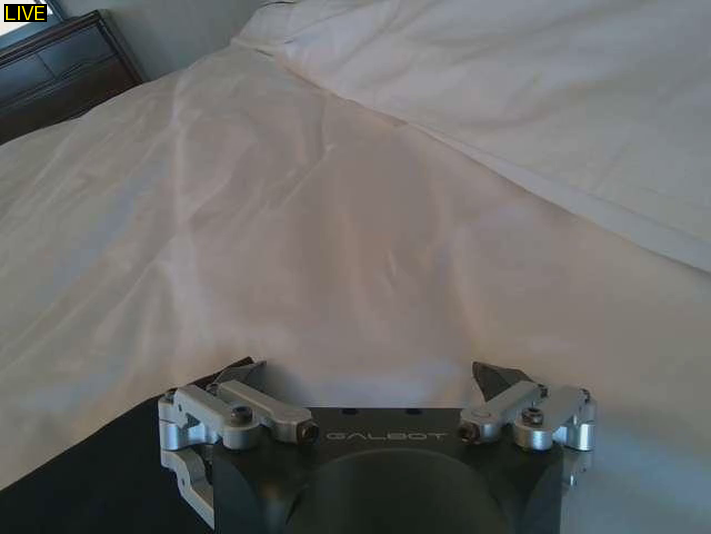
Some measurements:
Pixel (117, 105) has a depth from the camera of one hundred ten centimetres.
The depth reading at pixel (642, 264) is twenty centimetres.
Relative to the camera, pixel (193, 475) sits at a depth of fourteen centimetres.
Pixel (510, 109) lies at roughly twenty-seven centimetres from the camera.
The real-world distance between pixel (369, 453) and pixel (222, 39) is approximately three hundred thirty-nine centimetres.
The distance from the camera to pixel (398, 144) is thirty-nine centimetres.
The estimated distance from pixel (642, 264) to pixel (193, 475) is twenty-one centimetres.
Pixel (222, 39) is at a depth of two hundred ninety-five centimetres.
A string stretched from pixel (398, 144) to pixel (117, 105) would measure one hundred centimetres.
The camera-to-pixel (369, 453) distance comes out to eleven centimetres.
